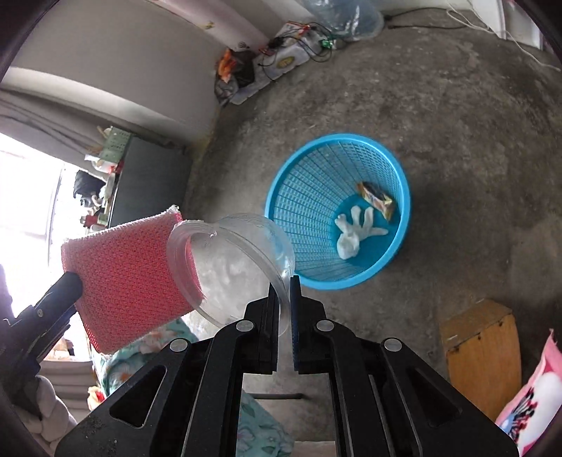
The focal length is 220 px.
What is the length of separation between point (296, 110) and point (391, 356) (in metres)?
0.80

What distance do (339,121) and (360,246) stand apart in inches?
15.33

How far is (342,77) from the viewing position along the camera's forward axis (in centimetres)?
60.1

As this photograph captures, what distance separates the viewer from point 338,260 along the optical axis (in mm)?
459

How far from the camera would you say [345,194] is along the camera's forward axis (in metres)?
0.50

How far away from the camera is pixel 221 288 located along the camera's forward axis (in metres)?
0.15

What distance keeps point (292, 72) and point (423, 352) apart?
1088 millimetres

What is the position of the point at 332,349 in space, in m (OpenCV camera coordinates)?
(0.015, 0.041, 0.066)

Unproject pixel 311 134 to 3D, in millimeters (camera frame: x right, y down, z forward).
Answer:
(77, -310, 644)

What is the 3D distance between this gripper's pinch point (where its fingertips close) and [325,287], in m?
0.18

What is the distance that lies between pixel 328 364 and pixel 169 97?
48.75 inches

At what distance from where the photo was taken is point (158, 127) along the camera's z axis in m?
0.93

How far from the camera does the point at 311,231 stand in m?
0.47

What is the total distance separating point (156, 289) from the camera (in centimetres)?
14.2

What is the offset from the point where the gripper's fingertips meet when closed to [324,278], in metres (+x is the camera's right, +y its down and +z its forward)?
(0.055, 0.036, 0.193)

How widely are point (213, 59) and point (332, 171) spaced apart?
3.847 ft

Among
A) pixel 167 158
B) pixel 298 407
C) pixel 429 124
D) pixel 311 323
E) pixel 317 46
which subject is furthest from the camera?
pixel 167 158

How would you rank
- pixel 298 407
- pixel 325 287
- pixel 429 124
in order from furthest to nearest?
pixel 298 407 > pixel 429 124 > pixel 325 287

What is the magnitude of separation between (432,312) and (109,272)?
1.759 ft

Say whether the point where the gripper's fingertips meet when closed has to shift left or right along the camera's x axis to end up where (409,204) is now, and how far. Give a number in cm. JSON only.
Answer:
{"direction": "right", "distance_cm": 16.3}

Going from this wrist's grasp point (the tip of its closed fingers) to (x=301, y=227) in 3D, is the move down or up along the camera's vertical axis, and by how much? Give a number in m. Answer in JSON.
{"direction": "up", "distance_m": 0.044}

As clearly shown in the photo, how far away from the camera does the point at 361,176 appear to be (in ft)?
1.41

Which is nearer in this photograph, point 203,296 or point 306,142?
point 203,296

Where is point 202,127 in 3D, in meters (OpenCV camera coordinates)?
(-0.474, -0.572, 1.031)

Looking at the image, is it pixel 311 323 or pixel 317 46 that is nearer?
pixel 311 323

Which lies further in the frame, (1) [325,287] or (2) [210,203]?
(2) [210,203]

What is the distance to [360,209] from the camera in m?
0.49
